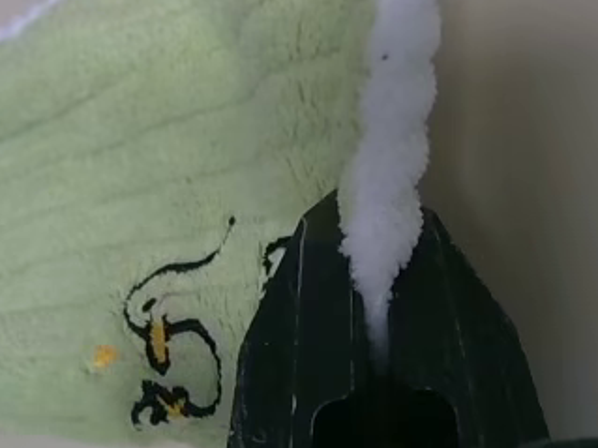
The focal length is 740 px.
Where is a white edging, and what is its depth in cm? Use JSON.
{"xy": [400, 139], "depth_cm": 11.1}
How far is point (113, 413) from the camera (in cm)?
15.9
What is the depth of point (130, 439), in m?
0.16
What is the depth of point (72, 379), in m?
0.17
